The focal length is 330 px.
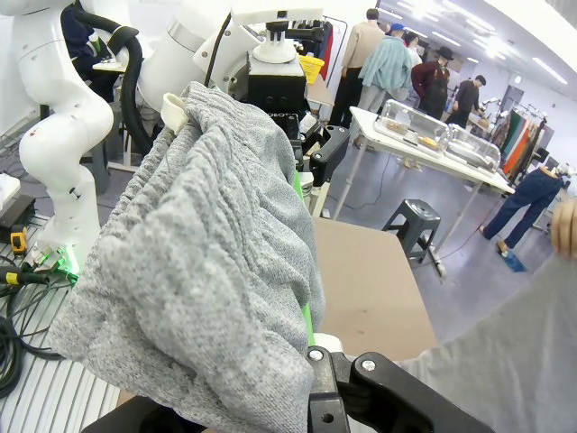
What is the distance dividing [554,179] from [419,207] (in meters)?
1.502

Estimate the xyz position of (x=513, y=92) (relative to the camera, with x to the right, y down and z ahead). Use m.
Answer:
(4.388, -2.577, 4.943)

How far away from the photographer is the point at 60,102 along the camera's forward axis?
49.6 cm

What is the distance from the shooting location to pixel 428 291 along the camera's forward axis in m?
2.143

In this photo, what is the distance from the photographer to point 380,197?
313.4 cm

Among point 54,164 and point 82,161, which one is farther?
point 82,161

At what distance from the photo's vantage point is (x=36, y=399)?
0.421m

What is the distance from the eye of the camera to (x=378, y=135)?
1770mm

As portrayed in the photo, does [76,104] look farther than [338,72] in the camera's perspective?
No

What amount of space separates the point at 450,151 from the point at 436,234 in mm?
1165

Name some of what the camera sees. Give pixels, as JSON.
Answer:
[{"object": "training pants", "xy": [207, 271]}]

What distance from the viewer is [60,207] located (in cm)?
58.0

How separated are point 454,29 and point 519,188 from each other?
11.998 feet

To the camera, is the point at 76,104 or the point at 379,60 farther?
the point at 379,60

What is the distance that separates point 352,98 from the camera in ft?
13.157

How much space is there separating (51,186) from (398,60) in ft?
11.902

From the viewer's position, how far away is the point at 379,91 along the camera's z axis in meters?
3.452

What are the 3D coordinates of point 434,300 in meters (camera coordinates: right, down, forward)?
(1.014, 0.530, 2.087)
